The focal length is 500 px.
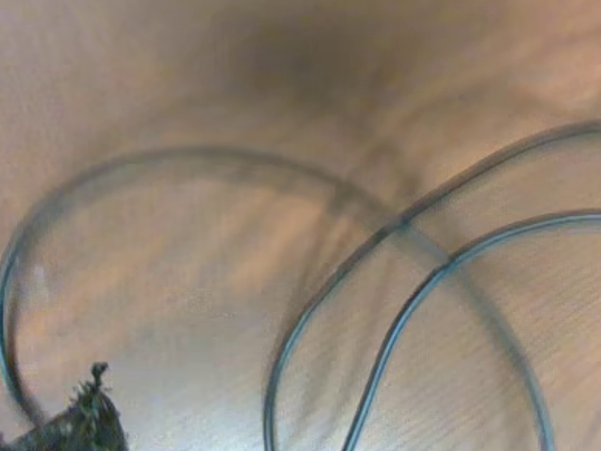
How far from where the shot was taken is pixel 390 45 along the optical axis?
27.7 centimetres

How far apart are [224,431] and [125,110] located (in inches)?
6.68

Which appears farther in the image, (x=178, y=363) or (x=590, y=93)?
(x=590, y=93)

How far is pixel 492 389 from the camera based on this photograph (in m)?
0.255

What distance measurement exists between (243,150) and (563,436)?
0.230 meters

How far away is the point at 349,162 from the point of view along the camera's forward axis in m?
0.268

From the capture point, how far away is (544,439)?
0.252 m

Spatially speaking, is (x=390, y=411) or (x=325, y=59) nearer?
(x=390, y=411)

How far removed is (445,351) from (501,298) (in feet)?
0.138

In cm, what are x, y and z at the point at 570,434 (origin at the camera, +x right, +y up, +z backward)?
(14.6, -11.4, -25.3)

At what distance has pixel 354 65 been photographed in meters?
0.275

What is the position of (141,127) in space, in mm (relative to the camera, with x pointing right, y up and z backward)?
(-80, 50, -268)

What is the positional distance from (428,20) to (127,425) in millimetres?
265

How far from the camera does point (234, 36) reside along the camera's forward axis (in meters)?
0.275

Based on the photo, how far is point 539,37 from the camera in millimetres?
281

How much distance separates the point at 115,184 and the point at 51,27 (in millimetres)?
88

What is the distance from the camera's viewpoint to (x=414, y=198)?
0.875 feet

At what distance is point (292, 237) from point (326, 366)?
0.226 feet

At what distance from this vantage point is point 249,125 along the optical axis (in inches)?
10.60

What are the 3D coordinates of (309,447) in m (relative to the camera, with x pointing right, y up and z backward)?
(0.005, -0.112, -0.249)

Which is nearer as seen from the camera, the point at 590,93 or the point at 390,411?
the point at 390,411
